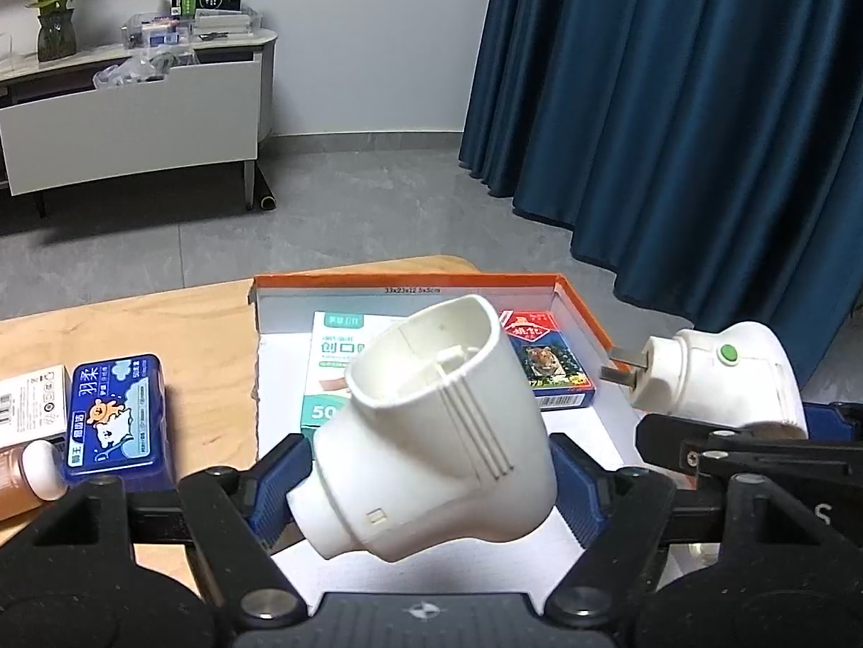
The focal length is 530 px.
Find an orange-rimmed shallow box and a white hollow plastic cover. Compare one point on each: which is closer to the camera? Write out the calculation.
Orange-rimmed shallow box: at (401, 282), depth ≈ 36.9 cm
White hollow plastic cover: at (438, 429), depth ≈ 11.1 cm
Depths: 11.1 < 36.9
Answer: white hollow plastic cover
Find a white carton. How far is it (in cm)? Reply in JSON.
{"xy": [15, 410], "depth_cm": 24.2}
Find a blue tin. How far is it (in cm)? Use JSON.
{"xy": [118, 418], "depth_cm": 25.0}
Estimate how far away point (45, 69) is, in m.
0.861
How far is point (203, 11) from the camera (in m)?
1.144
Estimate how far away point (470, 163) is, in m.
1.709
